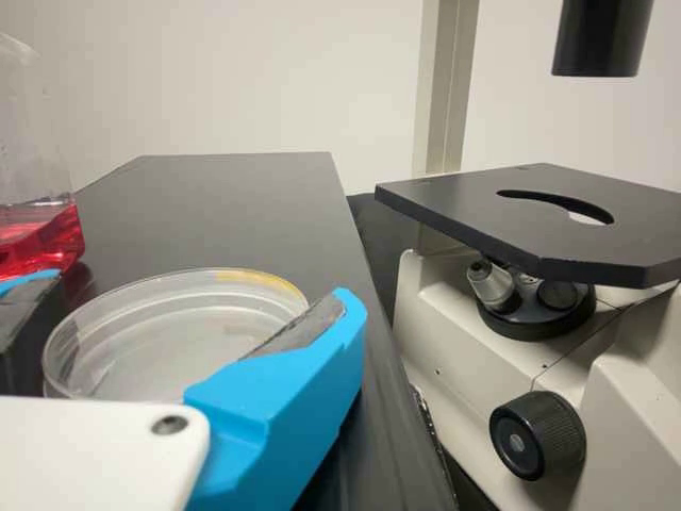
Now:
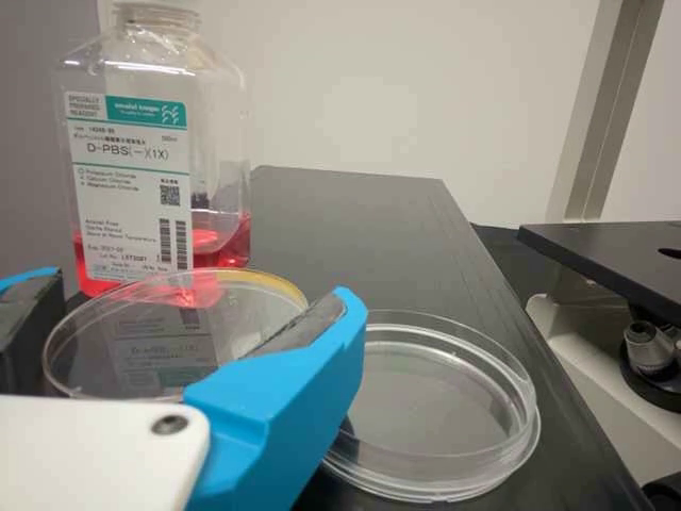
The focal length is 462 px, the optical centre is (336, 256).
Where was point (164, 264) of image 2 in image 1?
out of view
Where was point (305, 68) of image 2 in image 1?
[190, 51]
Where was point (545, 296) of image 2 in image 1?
[412, 251]
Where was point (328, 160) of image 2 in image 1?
[230, 144]
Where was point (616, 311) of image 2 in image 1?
[478, 256]
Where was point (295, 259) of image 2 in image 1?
[144, 245]
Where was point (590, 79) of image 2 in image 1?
[427, 35]
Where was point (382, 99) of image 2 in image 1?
[275, 77]
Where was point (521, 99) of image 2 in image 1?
[411, 66]
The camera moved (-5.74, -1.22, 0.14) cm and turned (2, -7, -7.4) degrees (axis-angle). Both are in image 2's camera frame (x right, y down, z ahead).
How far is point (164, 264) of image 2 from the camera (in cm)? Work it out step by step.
Match in image 1: out of view, so can't triangulate
Estimated depth ≈ 22.4 cm
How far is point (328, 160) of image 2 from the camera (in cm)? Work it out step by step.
Match in image 1: (230, 144)
Lens distortion: small
With the camera's turn undone = (230, 144) rotated by (-2, 7, 7.4) degrees = (302, 154)
Disparity in x = 302 − 328 = -26 px
Pixels from centre = 302 − 336 = -34 px
Depth = (focal length × move right − pixels from centre × move ahead) ÷ disparity = (462 × (-5.74) − (-34) × 0.14) ÷ (-26) = (-2651.88 − (-4.76)) ÷ (-26) = -2647.12 ÷ (-26) = 101.8 cm
